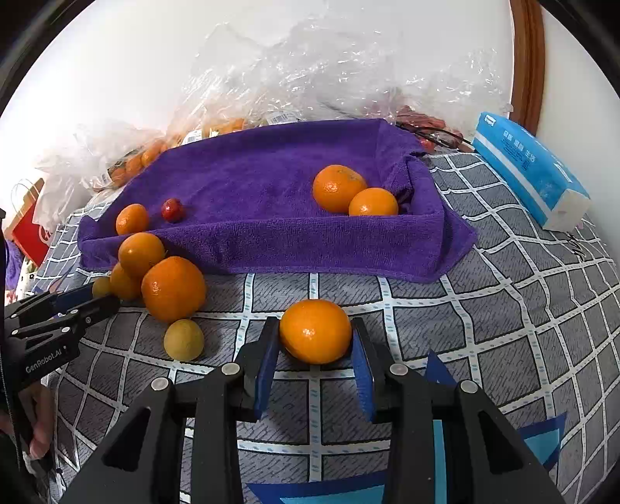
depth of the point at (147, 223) It's roughly 0.201 metres from the lens.
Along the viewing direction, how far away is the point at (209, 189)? It's 0.239 metres away.
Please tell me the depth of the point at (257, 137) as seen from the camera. It's about 0.276 metres away.
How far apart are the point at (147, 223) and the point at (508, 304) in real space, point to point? Roughly 0.313 metres.
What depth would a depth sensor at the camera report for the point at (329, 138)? 0.268 metres from the camera.
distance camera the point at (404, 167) I'd estimate 0.166 metres.
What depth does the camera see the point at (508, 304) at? I'd estimate 0.109 metres.
